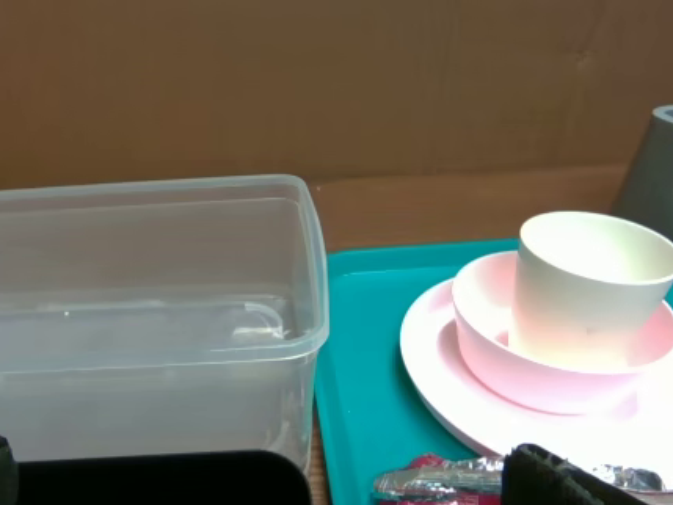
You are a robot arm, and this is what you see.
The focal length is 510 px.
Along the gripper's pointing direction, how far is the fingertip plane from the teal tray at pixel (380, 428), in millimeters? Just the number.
158

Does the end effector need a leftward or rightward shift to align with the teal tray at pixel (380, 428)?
right

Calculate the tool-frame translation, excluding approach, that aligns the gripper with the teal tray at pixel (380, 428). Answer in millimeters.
right by 69; down by 134

